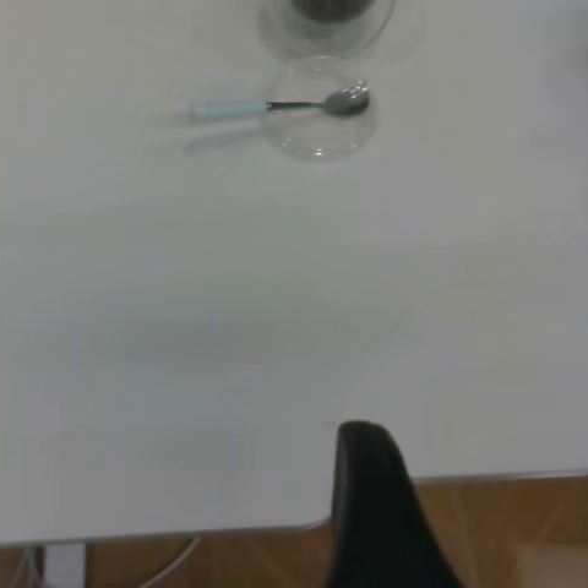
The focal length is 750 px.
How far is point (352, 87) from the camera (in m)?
0.582
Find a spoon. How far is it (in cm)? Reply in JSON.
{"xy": [352, 101], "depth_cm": 57.6}
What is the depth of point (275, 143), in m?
0.562
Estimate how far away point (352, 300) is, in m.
0.509
